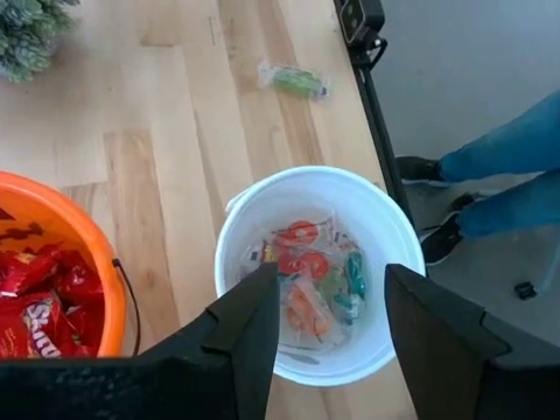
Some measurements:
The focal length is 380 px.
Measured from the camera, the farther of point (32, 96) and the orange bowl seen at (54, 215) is point (32, 96).
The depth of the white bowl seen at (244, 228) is 28 cm.
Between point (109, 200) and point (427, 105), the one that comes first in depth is point (109, 200).
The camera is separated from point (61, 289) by 28 cm.
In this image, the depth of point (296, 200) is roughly 30 cm.
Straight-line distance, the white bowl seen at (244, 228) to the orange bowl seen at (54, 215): 12 cm.
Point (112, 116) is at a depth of 37 cm.
